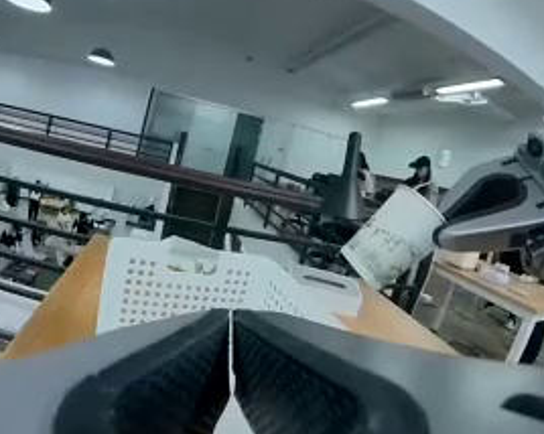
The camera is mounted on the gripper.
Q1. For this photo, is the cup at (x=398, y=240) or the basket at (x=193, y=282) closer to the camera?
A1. the cup

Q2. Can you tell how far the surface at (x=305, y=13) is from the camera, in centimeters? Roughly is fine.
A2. 386 cm

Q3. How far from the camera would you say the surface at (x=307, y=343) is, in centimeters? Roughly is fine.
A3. 9 cm

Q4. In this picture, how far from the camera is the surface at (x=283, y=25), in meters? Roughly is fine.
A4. 4.31 m

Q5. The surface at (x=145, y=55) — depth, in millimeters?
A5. 5172 mm

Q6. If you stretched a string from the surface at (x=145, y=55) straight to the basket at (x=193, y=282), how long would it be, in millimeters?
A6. 6217 mm

